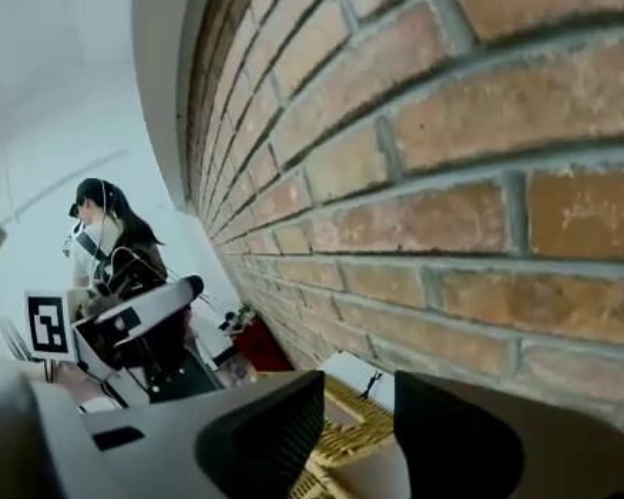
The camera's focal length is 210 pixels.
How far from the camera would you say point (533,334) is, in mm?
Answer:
roughly 88 mm
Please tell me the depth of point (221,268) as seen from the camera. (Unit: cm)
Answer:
roughly 184.5 cm
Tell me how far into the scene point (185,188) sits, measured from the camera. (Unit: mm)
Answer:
roughly 1388 mm
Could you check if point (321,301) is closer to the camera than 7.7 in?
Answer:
no
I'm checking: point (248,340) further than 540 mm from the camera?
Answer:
yes
